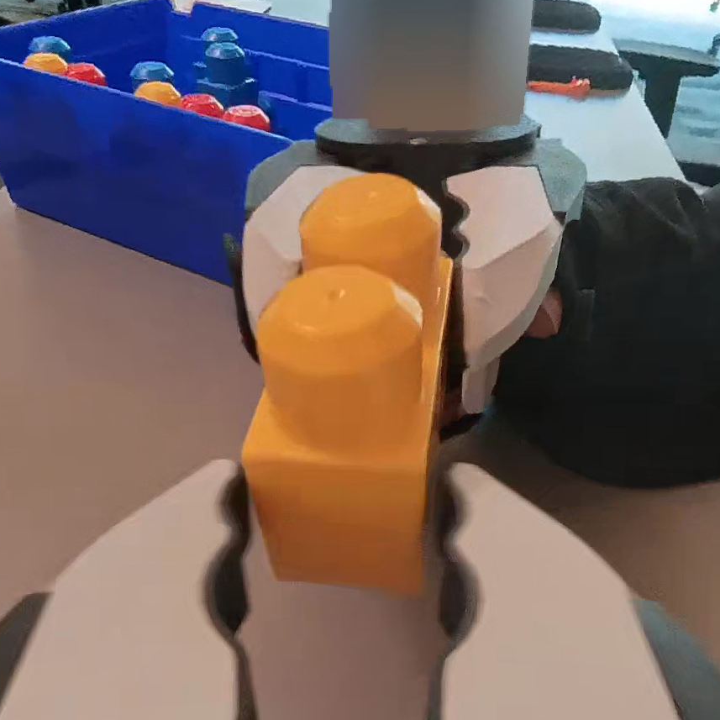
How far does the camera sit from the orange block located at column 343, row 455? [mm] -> I'd estimate 112 mm.
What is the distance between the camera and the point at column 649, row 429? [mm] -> Maybe 330 mm.
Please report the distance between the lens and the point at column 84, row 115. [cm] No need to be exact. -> 44 cm or so.
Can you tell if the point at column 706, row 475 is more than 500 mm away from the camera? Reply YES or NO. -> NO
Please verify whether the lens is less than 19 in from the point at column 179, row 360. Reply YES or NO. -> YES
